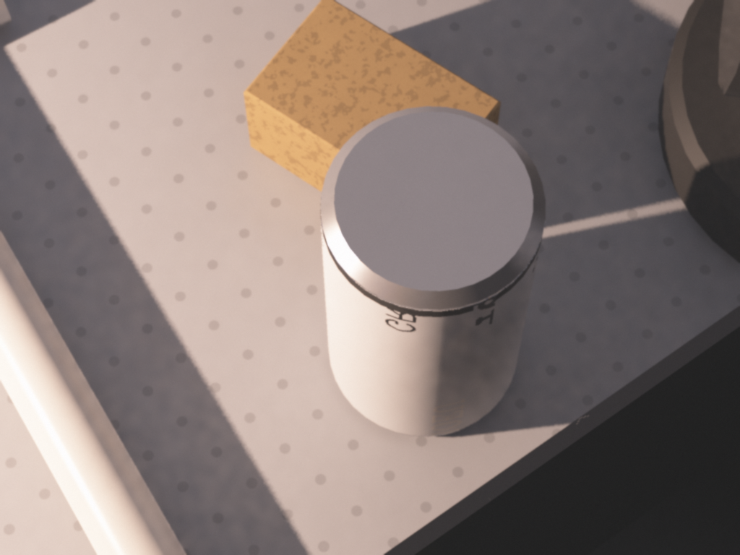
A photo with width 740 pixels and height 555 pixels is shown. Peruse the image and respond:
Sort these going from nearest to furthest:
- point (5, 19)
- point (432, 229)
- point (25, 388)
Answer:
point (432, 229)
point (25, 388)
point (5, 19)

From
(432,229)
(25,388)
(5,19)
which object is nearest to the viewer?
(432,229)

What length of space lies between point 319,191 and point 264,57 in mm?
61

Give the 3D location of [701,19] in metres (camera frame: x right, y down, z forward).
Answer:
(0.119, -0.093, 0.653)

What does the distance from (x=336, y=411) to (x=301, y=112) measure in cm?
10.4

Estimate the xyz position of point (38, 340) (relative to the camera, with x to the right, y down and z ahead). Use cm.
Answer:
(-11.2, 2.1, 61.5)

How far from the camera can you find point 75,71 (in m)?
0.685

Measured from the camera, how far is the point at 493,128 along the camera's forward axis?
537 millimetres

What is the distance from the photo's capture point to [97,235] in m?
0.657

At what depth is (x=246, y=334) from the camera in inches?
25.27

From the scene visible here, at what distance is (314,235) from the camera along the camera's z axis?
2.157 feet

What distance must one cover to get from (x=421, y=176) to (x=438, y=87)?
0.360 ft

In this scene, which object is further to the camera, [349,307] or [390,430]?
[390,430]

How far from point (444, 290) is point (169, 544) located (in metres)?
0.141

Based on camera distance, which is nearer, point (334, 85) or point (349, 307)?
point (349, 307)

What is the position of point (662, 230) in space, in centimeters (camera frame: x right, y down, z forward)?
(10.6, -1.7, 65.8)

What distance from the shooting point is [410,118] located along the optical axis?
53.8 centimetres

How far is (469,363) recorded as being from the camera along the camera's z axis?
1.852 ft

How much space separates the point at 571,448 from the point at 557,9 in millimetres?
285

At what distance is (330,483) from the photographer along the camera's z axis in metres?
0.620

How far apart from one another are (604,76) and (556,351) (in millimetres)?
113

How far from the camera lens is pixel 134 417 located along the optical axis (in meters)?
0.630

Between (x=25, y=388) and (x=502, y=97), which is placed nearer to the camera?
(x=25, y=388)
